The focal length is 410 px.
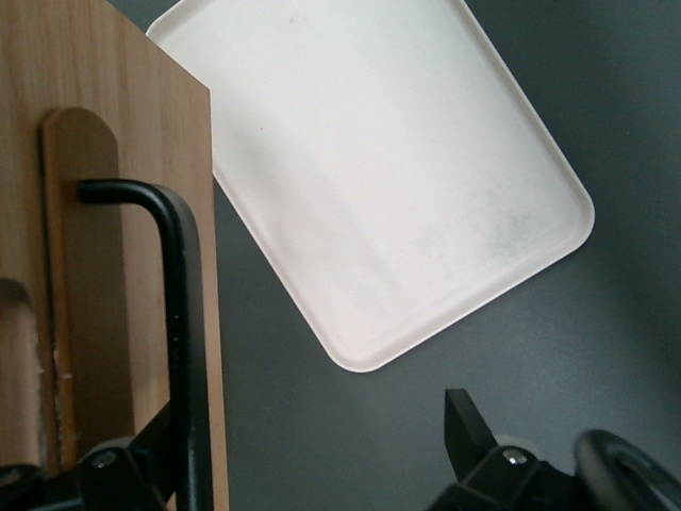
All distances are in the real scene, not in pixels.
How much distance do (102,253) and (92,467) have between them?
72 millimetres

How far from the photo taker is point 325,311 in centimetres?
38.8

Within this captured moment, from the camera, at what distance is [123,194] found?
0.420ft

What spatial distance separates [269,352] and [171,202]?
0.967 ft

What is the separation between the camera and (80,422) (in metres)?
0.124

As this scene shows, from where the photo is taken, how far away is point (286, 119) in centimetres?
37.9

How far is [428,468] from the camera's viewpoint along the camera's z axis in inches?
15.41

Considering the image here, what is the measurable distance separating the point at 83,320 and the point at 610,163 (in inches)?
15.76

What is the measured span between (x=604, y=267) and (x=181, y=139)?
1.170 ft

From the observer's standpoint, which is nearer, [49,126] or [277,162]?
[49,126]

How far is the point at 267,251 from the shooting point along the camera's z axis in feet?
1.275

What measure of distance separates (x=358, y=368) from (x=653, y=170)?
0.315m

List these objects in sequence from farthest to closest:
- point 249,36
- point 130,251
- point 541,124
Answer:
point 249,36
point 541,124
point 130,251

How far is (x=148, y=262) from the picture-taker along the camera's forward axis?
16.9 cm

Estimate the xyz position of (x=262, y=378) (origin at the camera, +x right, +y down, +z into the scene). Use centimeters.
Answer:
(-8.2, 12.0, 40.1)

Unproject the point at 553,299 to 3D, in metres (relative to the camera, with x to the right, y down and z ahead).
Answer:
(0.188, 0.040, 0.368)

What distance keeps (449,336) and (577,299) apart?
118 mm

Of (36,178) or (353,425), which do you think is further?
(353,425)

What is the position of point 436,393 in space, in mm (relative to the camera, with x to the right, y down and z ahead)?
(86, 130, 385)

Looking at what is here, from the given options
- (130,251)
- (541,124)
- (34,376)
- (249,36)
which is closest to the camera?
(34,376)

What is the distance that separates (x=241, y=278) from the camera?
15.55 inches

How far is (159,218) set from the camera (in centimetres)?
12.4

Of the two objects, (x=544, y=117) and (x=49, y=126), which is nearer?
(x=49, y=126)
